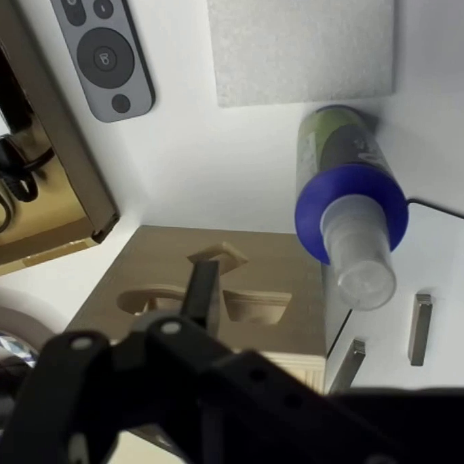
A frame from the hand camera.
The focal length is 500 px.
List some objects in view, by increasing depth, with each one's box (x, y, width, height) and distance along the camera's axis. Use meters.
- blue spray bottle: [295, 106, 113, 204]; 0.198 m
- wooden shape sorter box: [68, 227, 258, 164]; 0.306 m
- small metal bar: [408, 293, 25, 73]; 0.382 m
- small metal bar: [330, 339, 36, 54]; 0.423 m

